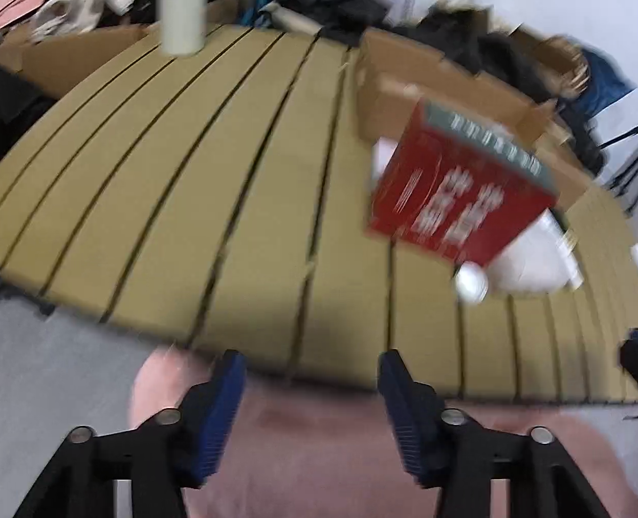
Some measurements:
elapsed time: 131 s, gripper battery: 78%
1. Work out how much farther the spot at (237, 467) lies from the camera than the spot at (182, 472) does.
about 7.7 cm
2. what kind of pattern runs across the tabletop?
it has dark lines running across it, like gaps between slats.
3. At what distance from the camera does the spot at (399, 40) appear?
about 38.0 cm
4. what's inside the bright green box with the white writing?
the box with white writing is red, and its contents aren't visible
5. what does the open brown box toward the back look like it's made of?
it looks like it's made of cardboard.
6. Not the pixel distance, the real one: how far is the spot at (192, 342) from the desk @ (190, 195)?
about 11.2 cm
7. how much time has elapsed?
131 seconds have elapsed.
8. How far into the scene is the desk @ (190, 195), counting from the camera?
about 21.9 cm
